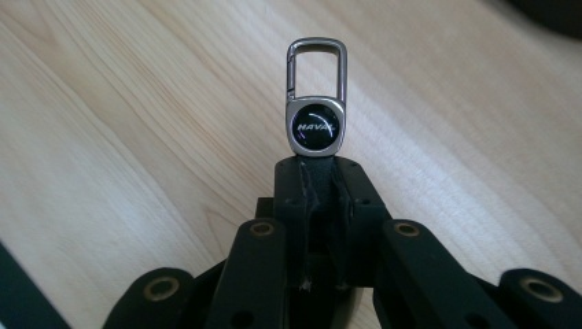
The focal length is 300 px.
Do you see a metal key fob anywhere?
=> yep
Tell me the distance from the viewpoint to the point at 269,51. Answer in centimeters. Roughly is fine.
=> 17 centimetres
